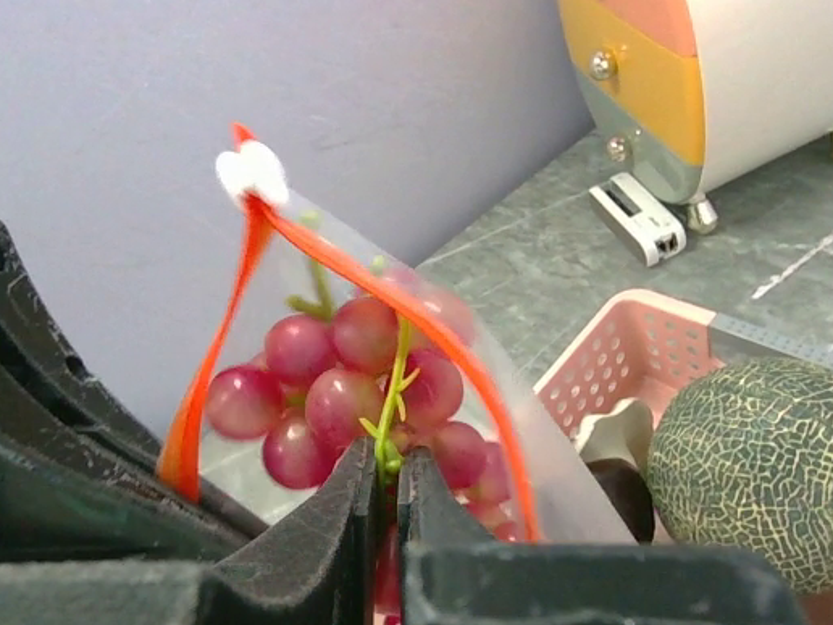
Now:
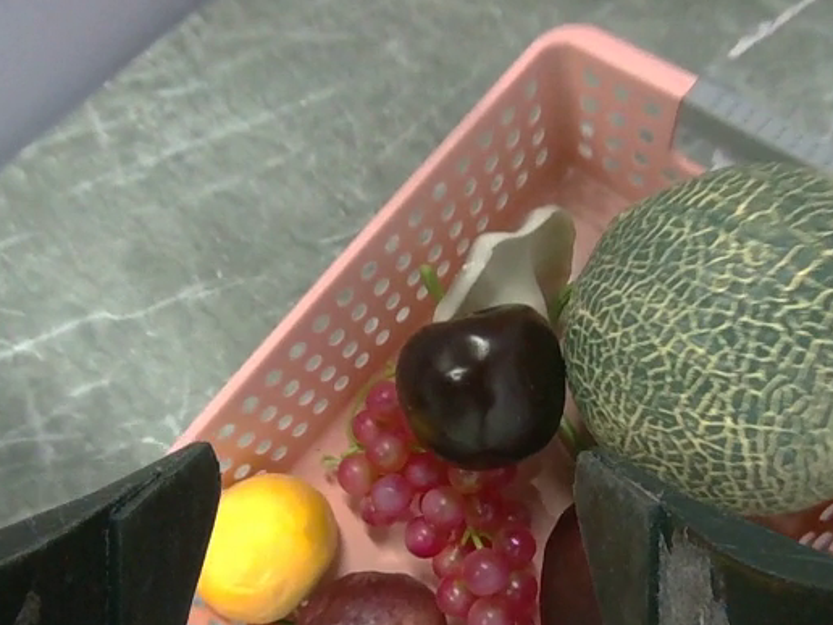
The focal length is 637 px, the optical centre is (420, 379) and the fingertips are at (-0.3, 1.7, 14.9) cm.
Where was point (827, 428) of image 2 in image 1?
[821, 507]
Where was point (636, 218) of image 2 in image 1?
[683, 394]
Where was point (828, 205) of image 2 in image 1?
[796, 375]
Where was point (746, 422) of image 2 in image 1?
[766, 505]
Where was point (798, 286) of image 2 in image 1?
[780, 420]
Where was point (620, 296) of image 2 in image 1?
[676, 438]
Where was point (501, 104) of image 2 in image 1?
[590, 339]
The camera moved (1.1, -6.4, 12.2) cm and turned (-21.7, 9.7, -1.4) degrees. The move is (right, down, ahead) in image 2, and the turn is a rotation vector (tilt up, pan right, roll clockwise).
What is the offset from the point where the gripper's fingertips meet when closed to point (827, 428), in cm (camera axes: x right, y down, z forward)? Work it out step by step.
Match in image 1: (821, 507)
Lens distortion: small
With the camera's turn undone = (821, 507) rotated by (21.7, -9.7, 1.4) degrees = (681, 270)
Parallax in y = 270 - 428 = -158 px
Pixels from centre = 270 - 379 = -109 px
Depth = (focal length * move down - pixels from centre * move ahead) / parallax = (637 * (-6.4) - (-109) * 12.2) / (-158) = (-4076.8 - (-1329.8)) / (-158) = -2747 / (-158) = 17.4 cm
Right of the camera: about 11.3 cm
Down from the camera: about 1.4 cm
Offset = (right, down, depth) - fingertips = (11.3, 1.4, 17.4) - (-0.3, 1.7, 14.9) = (11.6, -0.3, 2.5) cm
Would closing now pinch that exact spot? no
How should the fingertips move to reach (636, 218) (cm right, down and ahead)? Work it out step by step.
Match in image 1: (683, 394)
Lens distortion: small
With the camera's turn undone = (683, 394) rotated by (21.7, -9.7, 1.4) degrees = (578, 154)
Parallax in y = 154 - 218 = -64 px
Pixels from centre = 154 - 379 = -225 px
Depth = (focal length * move down - pixels from centre * move ahead) / parallax = (637 * (-6.4) - (-225) * 12.2) / (-64) = (-4076.8 - (-2745)) / (-64) = -1331.8 / (-64) = 20.8 cm
Right of the camera = (x - centre x) * depth / focal length = (636 - 420) * 20.8 / 637 = 7.1 cm
Down from the camera = (y - centre y) * depth / focal length = (218 - 379) * 20.8 / 637 = -5.3 cm
Offset = (right, down, depth) - fingertips = (7.1, -5.3, 20.8) - (-0.3, 1.7, 14.9) = (7.4, -7.0, 5.9) cm
Would closing now pinch that exact spot? no
